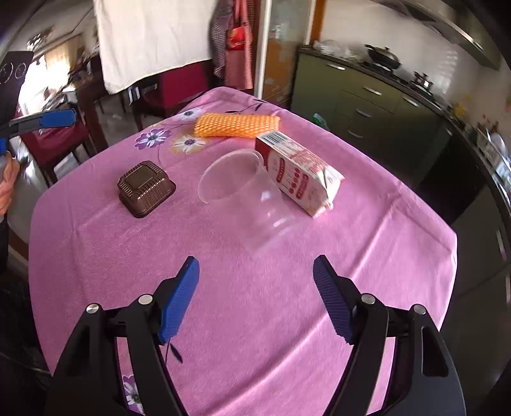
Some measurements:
* **width across the red-and-white carton (meters):** 0.062
* **the brown plastic tray distance from viewpoint (meters):** 0.208
* **the red-and-white carton distance to camera (meters):** 0.208
